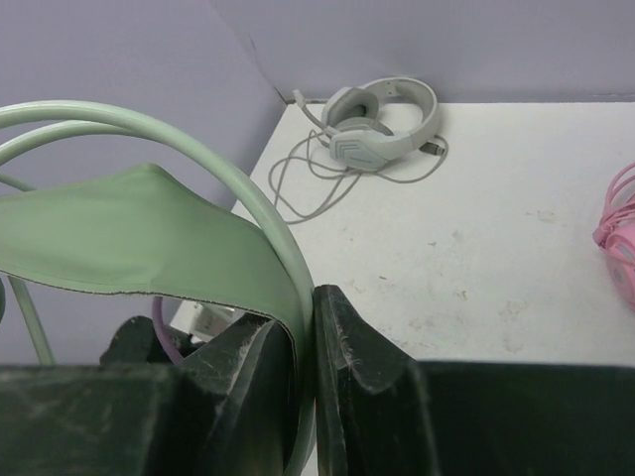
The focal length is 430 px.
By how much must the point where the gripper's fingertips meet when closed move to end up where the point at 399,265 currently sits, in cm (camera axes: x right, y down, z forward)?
(13.3, 2.4, 52.6)

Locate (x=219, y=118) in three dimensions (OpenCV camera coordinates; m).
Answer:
(-0.205, -0.251, 0.898)

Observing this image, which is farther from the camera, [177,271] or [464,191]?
[464,191]

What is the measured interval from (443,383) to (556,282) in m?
0.606

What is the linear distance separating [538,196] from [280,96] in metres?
0.636

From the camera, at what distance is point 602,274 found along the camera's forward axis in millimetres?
537

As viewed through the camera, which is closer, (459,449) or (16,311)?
(459,449)

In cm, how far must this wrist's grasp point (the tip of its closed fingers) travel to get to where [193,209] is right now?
4.9

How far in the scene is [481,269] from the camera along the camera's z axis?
612mm

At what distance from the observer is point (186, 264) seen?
10.8 centimetres

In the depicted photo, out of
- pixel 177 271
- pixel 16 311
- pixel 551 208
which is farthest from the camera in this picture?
pixel 16 311

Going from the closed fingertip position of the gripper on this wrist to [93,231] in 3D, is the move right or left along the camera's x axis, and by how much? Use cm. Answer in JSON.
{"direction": "left", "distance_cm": 5.3}

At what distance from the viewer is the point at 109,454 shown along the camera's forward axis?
0.029 meters

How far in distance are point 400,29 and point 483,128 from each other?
0.214 metres

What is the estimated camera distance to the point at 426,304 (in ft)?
2.049

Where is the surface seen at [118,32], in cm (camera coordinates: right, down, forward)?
(-33.1, -34.3, 70.4)

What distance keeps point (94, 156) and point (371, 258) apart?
503 mm

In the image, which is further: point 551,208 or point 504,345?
point 551,208

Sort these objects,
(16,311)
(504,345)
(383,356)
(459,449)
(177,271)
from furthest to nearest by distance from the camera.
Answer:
1. (16,311)
2. (504,345)
3. (177,271)
4. (383,356)
5. (459,449)

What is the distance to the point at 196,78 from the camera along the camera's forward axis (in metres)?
0.838

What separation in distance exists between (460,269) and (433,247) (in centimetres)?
5.7

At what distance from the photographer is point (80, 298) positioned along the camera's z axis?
0.736 meters

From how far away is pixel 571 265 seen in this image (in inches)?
21.98

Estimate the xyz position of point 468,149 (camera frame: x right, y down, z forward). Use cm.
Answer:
(25.1, -14.8, 71.8)

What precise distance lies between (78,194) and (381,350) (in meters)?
0.093

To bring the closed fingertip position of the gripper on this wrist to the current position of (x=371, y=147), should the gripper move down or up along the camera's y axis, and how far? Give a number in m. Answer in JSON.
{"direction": "up", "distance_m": 0.170}

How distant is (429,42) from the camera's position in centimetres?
69.5
